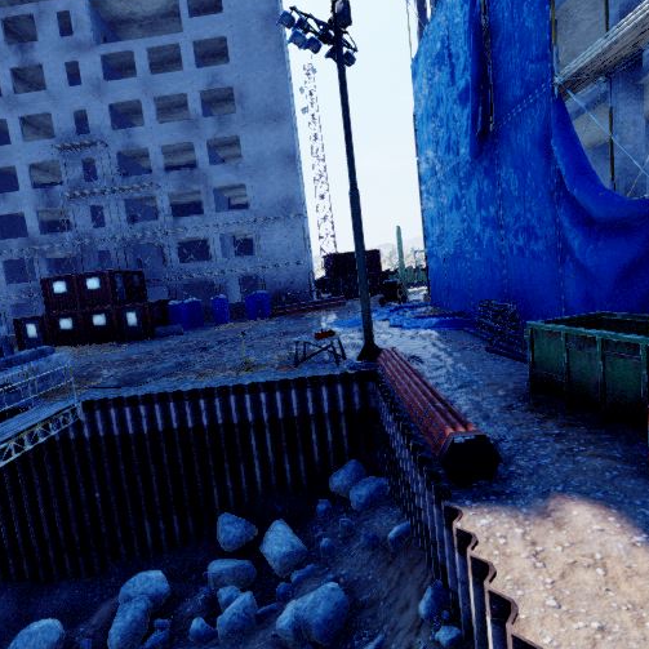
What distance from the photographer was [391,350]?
12.5 metres

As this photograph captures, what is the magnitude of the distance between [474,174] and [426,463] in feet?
52.3

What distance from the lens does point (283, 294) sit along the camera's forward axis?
33.2 metres

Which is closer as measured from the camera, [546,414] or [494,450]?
[494,450]

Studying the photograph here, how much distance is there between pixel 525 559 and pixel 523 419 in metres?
3.90

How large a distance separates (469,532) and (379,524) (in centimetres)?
603

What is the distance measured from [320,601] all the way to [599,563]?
18.4ft

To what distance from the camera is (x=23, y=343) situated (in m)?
29.0

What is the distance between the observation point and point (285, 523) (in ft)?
39.1

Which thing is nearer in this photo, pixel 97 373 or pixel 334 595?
pixel 334 595

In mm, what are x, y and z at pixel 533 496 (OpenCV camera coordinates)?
(2792, 2305, 5713)

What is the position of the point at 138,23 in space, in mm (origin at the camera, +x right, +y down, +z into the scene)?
(-17470, -28136, 37557)

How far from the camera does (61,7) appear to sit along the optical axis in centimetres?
3345

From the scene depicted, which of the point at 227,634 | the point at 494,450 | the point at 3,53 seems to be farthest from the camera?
the point at 3,53

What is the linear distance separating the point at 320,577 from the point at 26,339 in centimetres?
2912

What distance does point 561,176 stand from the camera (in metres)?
12.6

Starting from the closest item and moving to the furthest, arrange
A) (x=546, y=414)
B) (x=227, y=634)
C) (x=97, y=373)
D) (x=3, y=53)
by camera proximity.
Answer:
1. (x=546, y=414)
2. (x=227, y=634)
3. (x=97, y=373)
4. (x=3, y=53)

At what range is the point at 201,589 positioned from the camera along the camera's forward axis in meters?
11.4

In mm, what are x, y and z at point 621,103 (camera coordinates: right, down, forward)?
(8510, -6366, 12223)

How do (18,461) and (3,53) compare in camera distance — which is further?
(3,53)

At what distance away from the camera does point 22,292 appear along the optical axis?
36.4 m

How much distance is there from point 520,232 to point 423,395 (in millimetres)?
10133

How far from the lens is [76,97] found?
3438cm
